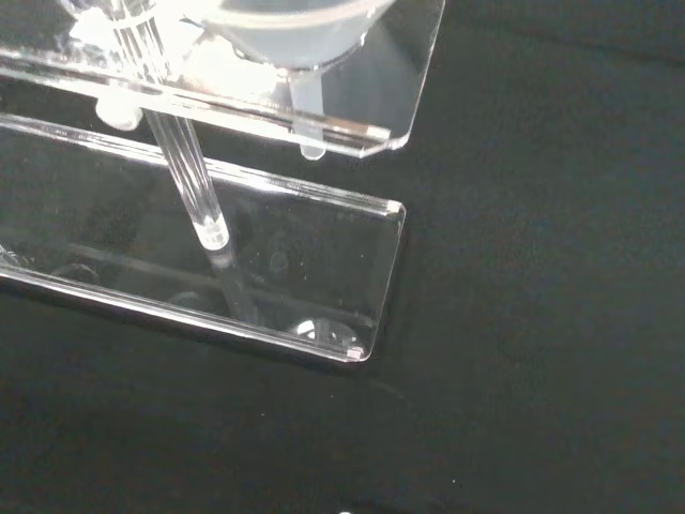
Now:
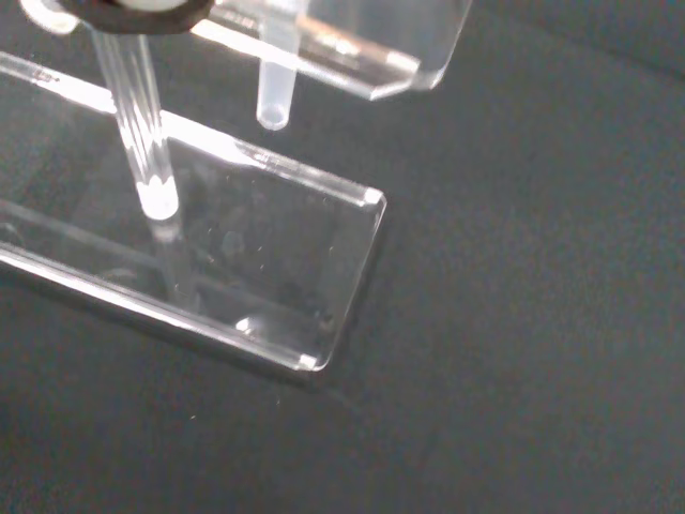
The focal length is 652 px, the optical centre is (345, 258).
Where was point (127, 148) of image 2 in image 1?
[182, 195]
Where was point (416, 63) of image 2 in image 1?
[388, 132]
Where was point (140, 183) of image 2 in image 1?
[196, 223]
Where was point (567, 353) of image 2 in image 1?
[581, 326]
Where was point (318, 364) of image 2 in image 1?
[363, 356]
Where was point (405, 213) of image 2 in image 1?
[424, 218]
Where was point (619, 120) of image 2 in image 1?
[613, 109]
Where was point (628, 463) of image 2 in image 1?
[644, 417]
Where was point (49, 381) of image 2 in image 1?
[142, 393]
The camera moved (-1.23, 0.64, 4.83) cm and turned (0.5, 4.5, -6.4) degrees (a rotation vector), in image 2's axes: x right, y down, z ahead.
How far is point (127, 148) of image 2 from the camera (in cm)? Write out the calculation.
Same point in image 1: (182, 195)
Lens distortion: small
Without the rotation = (182, 195) rotated by (-0.5, -4.5, 6.4) degrees = (135, 178)
Parallax in y = 178 - 148 = 30 px
Pixels from centre = 178 - 258 = -80 px
Depth = (focal length * move down - pixels from centre * move ahead) / parallax = (652 * 0.64 - (-80) * 4.83) / 30 = (417.28 - (-386.4)) / 30 = 803.68 / 30 = 26.8 cm
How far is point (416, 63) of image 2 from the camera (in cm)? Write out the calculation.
Same point in image 1: (388, 132)
Lens distortion: small
Without the rotation = (388, 132) rotated by (-0.5, -4.5, 6.4) degrees = (350, 141)
Parallax in y = 141 - 63 = 78 px
Pixels from centre = 141 - 258 = -117 px
Depth = (focal length * move down - pixels from centre * move ahead) / parallax = (652 * 0.64 - (-117) * 4.83) / 78 = (417.28 - (-565.11)) / 78 = 982.39 / 78 = 12.6 cm
